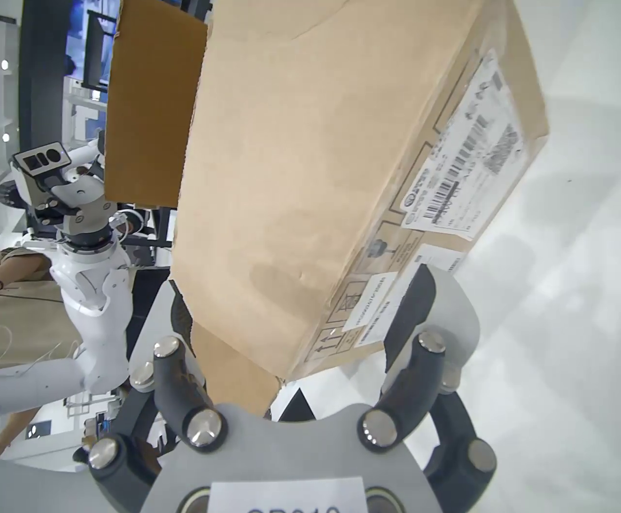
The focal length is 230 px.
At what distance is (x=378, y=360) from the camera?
1.043ft

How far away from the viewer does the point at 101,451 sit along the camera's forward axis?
0.057 meters

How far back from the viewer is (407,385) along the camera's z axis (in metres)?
0.067

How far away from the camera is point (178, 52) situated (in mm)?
246

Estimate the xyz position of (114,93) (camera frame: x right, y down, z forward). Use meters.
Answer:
(-0.219, -0.180, 0.236)

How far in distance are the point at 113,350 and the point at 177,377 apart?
0.568 metres

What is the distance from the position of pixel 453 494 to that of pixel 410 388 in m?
0.028

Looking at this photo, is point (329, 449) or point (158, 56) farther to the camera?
point (158, 56)

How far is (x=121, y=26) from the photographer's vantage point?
21.0 centimetres

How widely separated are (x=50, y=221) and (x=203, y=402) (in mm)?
350

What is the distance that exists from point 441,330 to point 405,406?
28 millimetres

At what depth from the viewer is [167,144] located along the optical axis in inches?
11.45

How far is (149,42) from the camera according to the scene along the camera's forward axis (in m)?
0.228

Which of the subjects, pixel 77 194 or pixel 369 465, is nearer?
pixel 369 465

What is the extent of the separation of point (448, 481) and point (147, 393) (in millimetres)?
93

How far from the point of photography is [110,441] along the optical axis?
6.0cm

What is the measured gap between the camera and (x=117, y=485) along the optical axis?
0.055 m

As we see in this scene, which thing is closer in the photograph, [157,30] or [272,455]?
[272,455]

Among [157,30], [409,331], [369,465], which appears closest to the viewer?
[369,465]

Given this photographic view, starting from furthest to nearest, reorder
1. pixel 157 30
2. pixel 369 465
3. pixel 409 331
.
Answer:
pixel 157 30 → pixel 409 331 → pixel 369 465

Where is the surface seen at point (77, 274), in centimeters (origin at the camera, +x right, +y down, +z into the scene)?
(-34.9, 2.8, 32.2)

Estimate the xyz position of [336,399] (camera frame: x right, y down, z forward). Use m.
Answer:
(0.036, 0.217, 0.349)

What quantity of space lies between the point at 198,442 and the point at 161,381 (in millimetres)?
21
